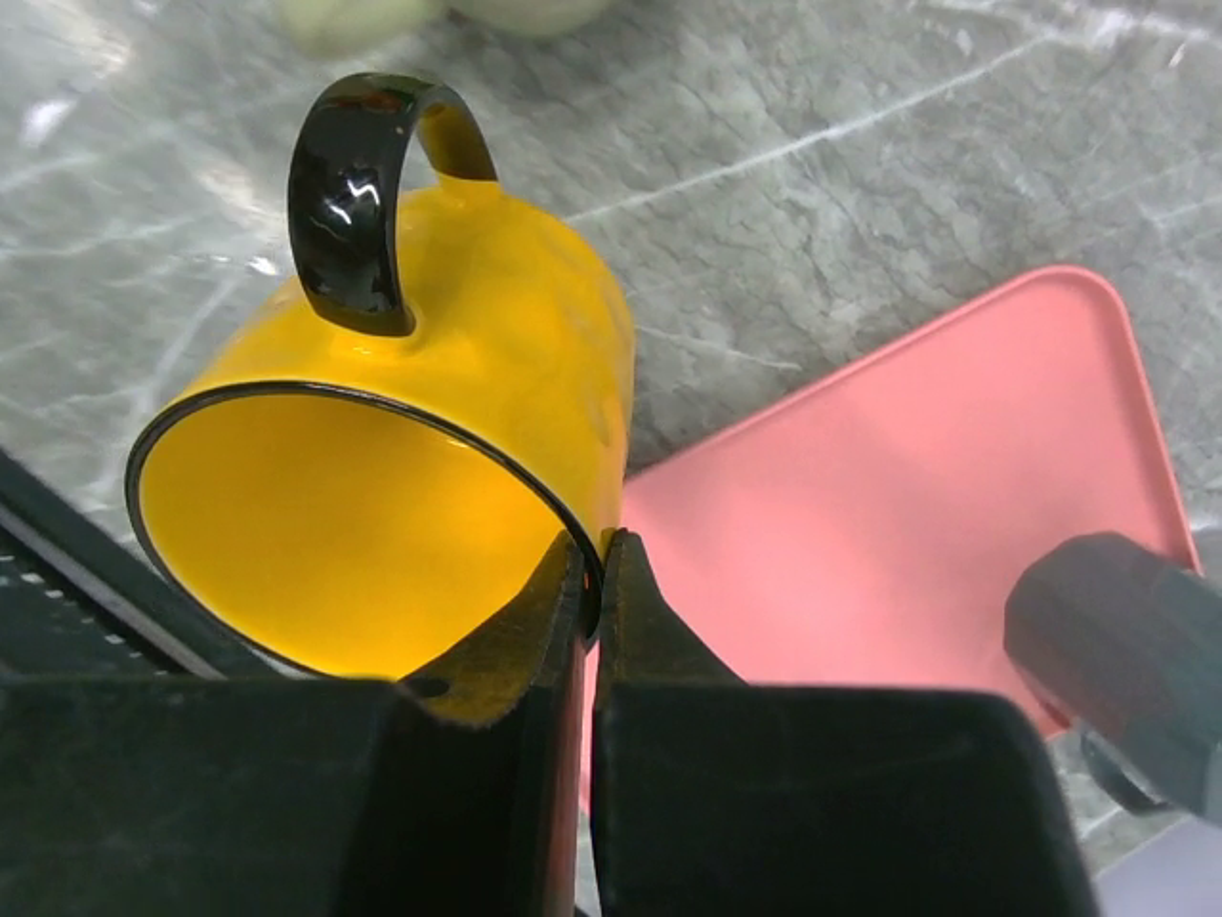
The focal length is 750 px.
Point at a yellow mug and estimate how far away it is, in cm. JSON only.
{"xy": [379, 457], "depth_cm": 18.4}
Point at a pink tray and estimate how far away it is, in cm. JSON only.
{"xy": [846, 539], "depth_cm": 33.7}
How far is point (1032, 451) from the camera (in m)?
0.329
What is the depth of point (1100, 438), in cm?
32.8
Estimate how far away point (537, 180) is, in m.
0.284
